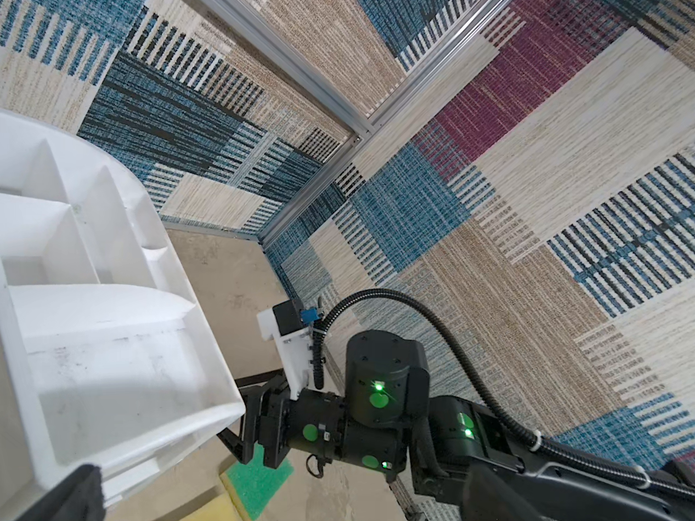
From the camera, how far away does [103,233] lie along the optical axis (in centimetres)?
27.5

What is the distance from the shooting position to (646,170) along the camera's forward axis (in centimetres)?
71.0

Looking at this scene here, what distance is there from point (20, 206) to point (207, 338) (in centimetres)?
16.4

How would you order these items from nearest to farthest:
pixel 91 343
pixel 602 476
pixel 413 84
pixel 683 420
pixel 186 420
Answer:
pixel 186 420, pixel 91 343, pixel 602 476, pixel 683 420, pixel 413 84

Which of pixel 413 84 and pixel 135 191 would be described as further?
pixel 413 84

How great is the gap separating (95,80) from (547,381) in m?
0.881

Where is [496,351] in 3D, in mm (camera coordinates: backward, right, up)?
(-794, 290, -174)

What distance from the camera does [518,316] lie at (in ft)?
2.558

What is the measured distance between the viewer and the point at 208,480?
456 mm

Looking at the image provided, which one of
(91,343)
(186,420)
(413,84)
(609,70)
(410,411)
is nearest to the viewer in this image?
(186,420)

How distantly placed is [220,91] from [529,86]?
58.2 centimetres

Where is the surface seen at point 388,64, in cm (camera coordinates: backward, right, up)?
(-77.6, 7.4, 36.6)

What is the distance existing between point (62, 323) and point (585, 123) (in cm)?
84.3

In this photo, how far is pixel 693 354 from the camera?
26.84 inches

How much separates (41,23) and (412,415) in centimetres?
53.9

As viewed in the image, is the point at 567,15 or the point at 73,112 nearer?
the point at 73,112

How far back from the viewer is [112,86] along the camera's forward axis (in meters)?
0.465

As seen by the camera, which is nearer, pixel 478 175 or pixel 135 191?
pixel 135 191

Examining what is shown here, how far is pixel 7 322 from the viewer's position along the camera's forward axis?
14.4cm

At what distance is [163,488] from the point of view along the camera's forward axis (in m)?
0.404

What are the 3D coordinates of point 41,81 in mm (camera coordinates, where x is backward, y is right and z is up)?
(-405, -375, 207)

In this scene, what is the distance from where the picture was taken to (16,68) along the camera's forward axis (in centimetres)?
37.8

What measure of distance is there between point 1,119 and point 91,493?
0.247m
